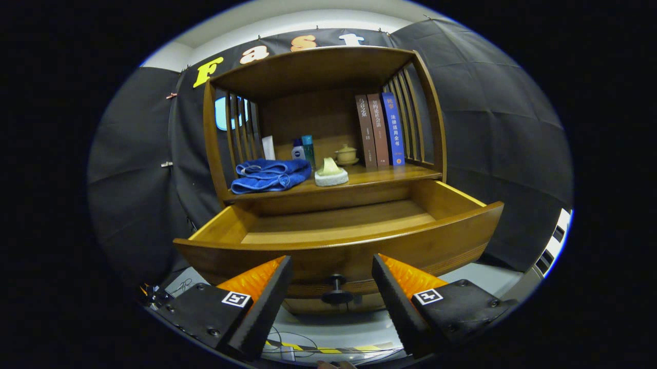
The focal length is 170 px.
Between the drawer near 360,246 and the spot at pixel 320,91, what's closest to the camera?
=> the drawer near 360,246
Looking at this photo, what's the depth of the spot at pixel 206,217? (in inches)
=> 41.9 inches
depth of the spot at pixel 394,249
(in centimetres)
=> 15.5 centimetres
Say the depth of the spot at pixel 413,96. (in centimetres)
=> 35.4 centimetres
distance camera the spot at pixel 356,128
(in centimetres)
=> 61.9 centimetres
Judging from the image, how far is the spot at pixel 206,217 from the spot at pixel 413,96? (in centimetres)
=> 153.7 centimetres
